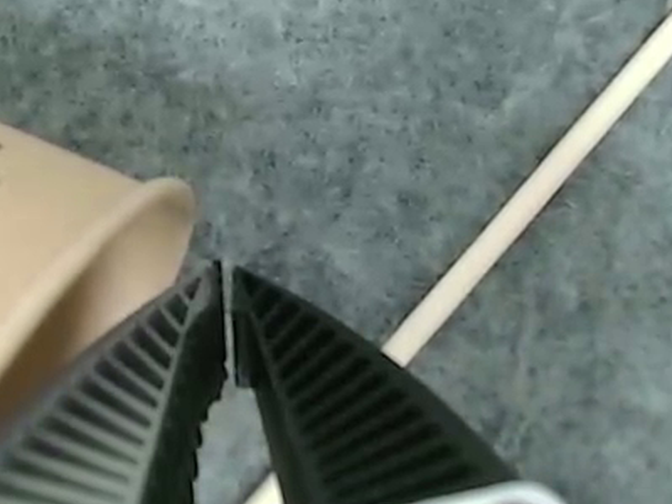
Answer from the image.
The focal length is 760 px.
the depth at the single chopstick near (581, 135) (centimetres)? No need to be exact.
16 cm
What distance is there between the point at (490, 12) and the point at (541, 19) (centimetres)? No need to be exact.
1 cm
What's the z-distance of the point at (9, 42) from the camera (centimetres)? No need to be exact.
14 cm
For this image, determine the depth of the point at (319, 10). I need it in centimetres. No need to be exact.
15 cm
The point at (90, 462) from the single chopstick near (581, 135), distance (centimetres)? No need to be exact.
12 cm
